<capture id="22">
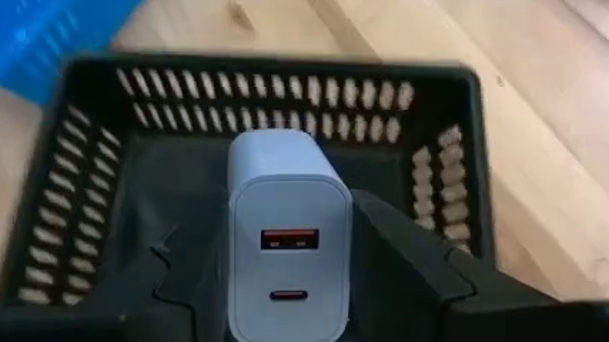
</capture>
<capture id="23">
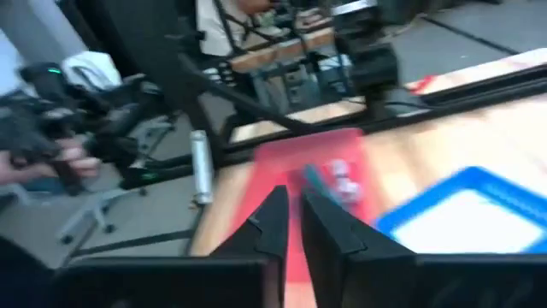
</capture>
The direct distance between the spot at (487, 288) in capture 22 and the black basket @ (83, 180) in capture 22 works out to 14.9 centimetres.
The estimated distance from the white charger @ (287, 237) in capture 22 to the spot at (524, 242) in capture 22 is 14.1 centimetres.
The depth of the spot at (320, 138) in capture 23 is 51.7 centimetres.
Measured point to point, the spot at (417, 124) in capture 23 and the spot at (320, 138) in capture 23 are 20.0 centimetres apart.
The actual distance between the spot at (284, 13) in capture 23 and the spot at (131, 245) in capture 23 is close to 170.1 centimetres.
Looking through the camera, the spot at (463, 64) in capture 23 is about 247.1 centimetres away.
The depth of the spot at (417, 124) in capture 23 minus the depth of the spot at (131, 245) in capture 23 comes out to -129.4 centimetres.
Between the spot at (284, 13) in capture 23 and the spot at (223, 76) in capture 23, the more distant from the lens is the spot at (223, 76) in capture 23.
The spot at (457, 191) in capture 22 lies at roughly 17.2 centimetres from the camera.
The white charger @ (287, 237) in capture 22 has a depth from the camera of 9.9 centimetres.
